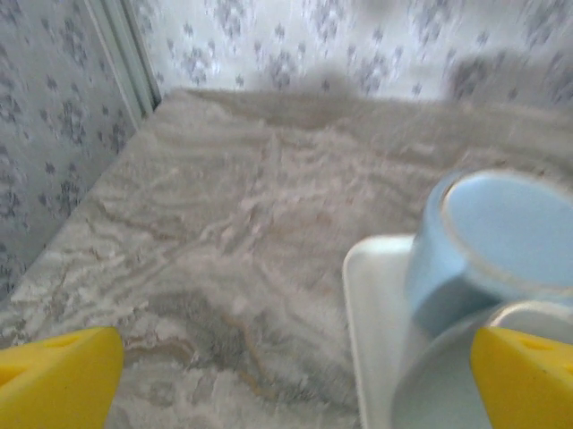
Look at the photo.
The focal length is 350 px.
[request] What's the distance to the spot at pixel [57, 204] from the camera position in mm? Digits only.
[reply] 377
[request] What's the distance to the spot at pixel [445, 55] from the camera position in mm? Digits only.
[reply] 412
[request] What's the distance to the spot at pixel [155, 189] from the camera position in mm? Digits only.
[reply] 354
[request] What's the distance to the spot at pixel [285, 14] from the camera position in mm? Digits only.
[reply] 407
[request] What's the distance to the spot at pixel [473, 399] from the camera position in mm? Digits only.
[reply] 139
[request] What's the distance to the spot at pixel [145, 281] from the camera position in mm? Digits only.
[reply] 279
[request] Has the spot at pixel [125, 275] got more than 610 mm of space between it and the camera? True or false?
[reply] False
